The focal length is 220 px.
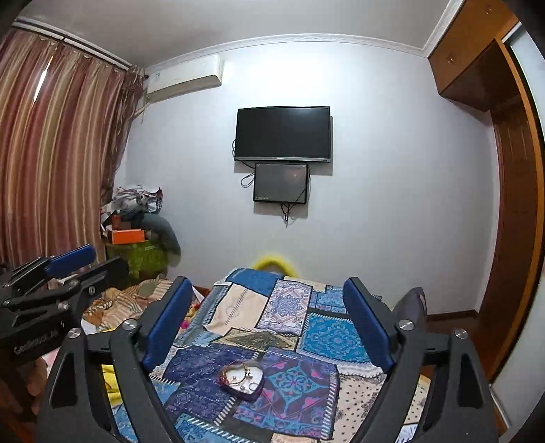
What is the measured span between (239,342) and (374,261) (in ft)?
4.308

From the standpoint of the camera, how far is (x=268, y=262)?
168.6 centimetres

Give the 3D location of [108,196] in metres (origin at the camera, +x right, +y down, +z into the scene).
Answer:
(-1.687, -0.259, 1.752)

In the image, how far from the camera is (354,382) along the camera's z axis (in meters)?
0.374

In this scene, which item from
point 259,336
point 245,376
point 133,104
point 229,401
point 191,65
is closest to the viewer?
point 229,401

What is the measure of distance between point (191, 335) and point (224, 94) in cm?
185.5

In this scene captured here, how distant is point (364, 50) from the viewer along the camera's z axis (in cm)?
136.2

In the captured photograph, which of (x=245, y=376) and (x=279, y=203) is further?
(x=279, y=203)

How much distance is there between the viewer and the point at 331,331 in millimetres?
707

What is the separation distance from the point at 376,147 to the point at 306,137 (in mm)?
542

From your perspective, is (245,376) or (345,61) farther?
(345,61)

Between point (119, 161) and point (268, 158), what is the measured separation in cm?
166.3

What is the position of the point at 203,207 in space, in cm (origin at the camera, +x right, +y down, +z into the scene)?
(-57.9, -12.2, 176.8)

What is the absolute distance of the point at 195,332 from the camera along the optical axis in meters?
0.580

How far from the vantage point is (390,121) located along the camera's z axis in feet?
4.589

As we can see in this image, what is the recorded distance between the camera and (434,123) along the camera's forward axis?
51.37 inches

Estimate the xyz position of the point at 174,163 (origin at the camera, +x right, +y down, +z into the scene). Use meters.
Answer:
(-0.896, -0.539, 1.802)

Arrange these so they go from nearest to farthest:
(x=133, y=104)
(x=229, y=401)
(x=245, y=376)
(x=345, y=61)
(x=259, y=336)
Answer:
(x=229, y=401)
(x=245, y=376)
(x=259, y=336)
(x=345, y=61)
(x=133, y=104)

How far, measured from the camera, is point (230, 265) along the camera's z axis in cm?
176.0

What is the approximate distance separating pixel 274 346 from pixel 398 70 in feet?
7.111

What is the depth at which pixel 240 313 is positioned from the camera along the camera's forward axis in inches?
30.51

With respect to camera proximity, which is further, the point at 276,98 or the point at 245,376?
the point at 276,98

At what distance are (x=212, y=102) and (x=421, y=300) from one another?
7.893ft
